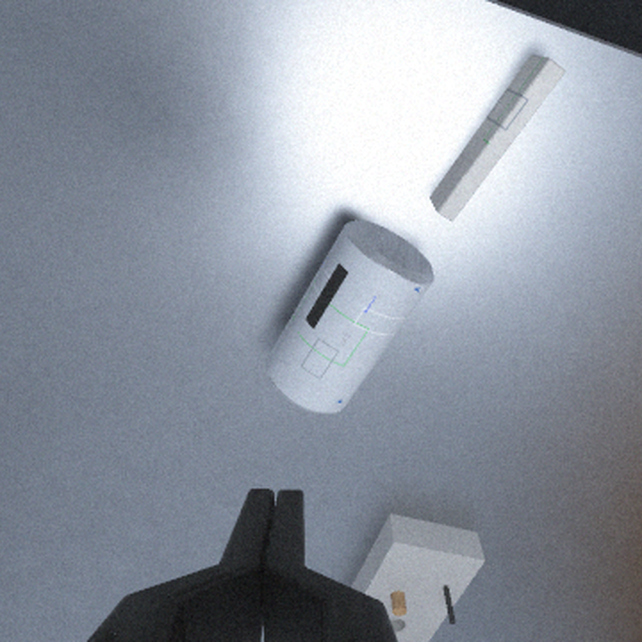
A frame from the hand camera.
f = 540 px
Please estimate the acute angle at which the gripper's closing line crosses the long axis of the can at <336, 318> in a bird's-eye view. About 62 degrees
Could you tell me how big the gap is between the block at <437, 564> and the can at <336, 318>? About 17 centimetres
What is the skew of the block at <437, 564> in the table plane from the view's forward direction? About 15 degrees
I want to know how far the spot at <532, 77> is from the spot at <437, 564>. About 41 centimetres
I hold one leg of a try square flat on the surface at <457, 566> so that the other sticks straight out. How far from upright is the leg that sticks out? About 1 degree
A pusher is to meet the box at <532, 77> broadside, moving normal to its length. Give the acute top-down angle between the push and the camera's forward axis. About 59 degrees
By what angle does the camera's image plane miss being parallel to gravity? About 60 degrees
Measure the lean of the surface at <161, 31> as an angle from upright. About 90 degrees
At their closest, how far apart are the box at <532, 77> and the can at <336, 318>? About 3 centimetres
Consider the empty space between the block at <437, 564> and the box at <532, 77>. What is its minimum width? About 30 centimetres
